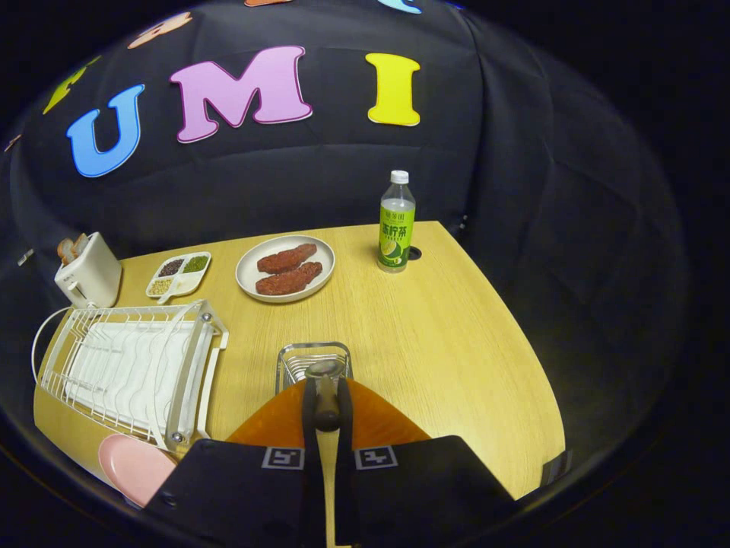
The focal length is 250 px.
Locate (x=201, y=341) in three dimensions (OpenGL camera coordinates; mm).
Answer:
(-239, -114, -298)

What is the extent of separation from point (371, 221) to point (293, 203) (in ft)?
0.808

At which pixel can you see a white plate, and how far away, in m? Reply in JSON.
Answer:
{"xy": [285, 268], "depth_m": 0.466}

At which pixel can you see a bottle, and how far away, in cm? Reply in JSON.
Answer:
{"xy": [397, 222], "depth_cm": 40.9}

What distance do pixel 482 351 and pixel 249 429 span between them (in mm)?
352

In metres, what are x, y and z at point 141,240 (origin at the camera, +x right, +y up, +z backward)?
(-0.702, 0.138, -0.552)

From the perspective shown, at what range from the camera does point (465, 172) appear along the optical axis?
0.754 metres

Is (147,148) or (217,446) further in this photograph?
(147,148)

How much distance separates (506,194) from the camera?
70.1 cm

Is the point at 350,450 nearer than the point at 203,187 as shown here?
Yes

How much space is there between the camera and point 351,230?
60.7 cm

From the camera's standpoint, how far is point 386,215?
41.1cm

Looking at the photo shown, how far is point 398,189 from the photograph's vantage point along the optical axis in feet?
1.278

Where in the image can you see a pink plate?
[133,468]

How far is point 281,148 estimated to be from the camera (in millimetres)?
546

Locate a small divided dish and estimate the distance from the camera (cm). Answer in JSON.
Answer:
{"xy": [179, 274], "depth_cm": 44.8}

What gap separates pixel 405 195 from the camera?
39.3 cm

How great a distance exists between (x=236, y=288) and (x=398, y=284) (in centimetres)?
31.1

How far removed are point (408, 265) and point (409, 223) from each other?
11.8 centimetres

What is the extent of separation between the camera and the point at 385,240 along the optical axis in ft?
1.444

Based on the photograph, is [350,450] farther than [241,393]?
No

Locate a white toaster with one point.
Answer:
(89, 270)

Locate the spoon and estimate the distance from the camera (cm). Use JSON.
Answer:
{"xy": [327, 426], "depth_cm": 9.2}
